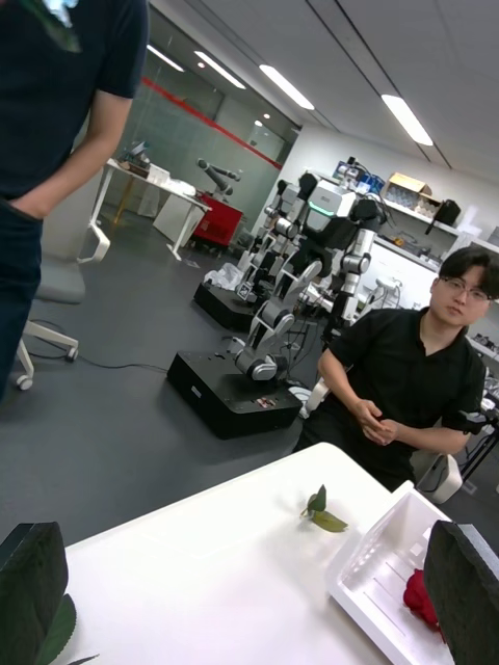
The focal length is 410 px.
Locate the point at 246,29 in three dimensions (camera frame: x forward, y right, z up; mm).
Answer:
(4688, -5, 3535)

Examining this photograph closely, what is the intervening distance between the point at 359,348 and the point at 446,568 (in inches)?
52.33

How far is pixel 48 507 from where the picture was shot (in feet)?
4.653

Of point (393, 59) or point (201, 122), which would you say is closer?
point (393, 59)

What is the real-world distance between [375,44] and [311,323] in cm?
269.8

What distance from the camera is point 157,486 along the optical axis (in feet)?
5.704

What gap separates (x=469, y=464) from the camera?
9.908 feet

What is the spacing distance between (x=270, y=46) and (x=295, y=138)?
7.053 feet

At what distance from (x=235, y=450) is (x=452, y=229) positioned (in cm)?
484.3

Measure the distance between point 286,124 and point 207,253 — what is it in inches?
99.61

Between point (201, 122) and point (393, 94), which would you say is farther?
point (201, 122)

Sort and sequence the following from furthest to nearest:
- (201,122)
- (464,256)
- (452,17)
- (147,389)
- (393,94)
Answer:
(201,122) → (393,94) → (452,17) → (147,389) → (464,256)

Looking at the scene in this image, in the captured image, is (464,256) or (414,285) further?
(414,285)

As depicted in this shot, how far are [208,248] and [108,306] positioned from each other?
3.597 m

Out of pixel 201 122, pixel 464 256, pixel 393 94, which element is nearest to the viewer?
pixel 464 256

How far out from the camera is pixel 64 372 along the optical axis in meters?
2.135

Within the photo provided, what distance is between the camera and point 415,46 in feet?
11.218

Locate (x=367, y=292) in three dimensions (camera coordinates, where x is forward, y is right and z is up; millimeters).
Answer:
(3023, 890, 301)

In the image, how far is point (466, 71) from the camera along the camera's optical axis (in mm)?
3399

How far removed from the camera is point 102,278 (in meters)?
3.602

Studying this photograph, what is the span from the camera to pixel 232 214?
6213 mm

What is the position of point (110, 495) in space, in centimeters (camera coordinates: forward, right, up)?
(158.7, -53.4, -63.6)

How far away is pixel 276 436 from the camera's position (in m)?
2.551
